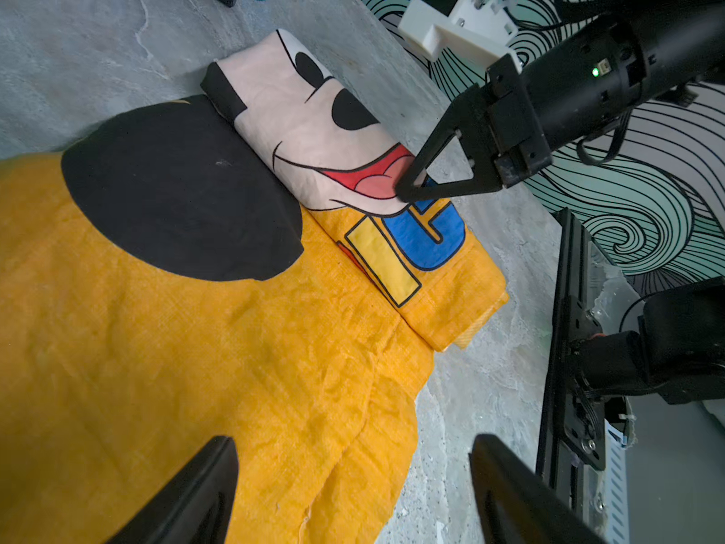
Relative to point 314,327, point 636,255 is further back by 36 centimeters.
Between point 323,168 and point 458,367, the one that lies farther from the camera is point 458,367.
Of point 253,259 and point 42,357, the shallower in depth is point 42,357.
